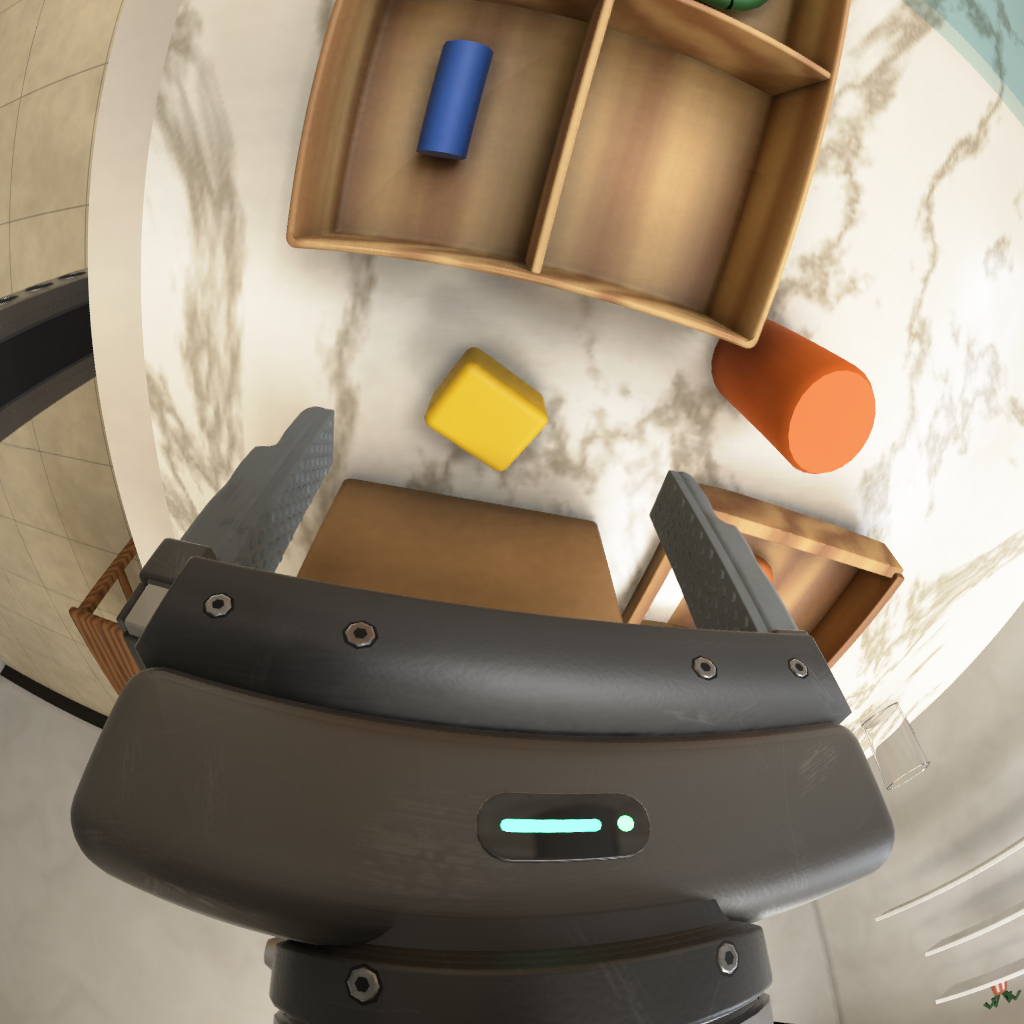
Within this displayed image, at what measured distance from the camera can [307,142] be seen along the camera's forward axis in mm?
101

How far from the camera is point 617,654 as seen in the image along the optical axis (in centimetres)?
6.5

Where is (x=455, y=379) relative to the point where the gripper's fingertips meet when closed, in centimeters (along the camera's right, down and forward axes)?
(-1.8, -3.3, 1.6)

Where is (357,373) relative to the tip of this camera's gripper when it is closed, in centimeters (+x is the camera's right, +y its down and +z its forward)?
(-6.4, -4.4, 3.9)

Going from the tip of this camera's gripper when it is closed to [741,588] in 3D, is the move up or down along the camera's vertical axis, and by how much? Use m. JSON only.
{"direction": "down", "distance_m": 0.035}

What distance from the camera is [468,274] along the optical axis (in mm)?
169

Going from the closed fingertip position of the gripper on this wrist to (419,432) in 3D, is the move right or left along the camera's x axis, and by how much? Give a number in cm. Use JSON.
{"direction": "left", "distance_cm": 3.9}

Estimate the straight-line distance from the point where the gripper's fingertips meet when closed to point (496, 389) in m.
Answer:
0.03

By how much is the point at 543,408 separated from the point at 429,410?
0.145 feet

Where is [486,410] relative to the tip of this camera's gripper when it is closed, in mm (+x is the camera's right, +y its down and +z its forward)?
(-6, -22, 22)

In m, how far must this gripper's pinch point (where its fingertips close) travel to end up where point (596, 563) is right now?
0.08

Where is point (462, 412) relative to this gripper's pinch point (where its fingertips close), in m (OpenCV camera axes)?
(-0.016, -0.022, 0.022)

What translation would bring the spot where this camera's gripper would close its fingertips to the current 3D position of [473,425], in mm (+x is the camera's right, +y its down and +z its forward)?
(-12, -17, 25)

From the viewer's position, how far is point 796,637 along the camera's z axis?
7.5 centimetres

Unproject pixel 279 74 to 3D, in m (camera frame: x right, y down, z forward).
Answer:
(-0.092, -0.172, 0.112)

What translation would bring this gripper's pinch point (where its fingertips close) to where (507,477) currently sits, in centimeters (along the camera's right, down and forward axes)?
(0.1, -0.1, 7.1)

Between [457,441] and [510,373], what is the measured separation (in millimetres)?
36

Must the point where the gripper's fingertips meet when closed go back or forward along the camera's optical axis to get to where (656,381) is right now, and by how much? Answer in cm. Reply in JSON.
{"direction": "forward", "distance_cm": 4.4}

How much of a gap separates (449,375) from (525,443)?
0.134ft

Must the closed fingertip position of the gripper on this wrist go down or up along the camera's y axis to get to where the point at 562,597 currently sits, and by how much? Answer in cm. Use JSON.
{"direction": "down", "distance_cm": 5.0}
